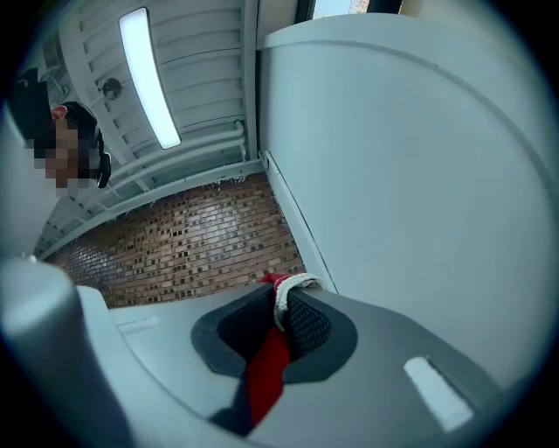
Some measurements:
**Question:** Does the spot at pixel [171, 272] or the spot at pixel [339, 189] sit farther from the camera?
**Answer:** The spot at pixel [171, 272]

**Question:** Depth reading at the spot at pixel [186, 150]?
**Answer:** 117 cm

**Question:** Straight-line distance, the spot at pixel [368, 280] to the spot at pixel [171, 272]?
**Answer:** 149 cm

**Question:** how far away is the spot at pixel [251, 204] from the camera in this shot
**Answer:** 139 cm

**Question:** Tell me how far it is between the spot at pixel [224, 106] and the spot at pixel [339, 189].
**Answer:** 152 cm

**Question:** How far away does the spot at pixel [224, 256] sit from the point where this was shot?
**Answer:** 111 cm

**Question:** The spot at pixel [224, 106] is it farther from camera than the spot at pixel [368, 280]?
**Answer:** Yep

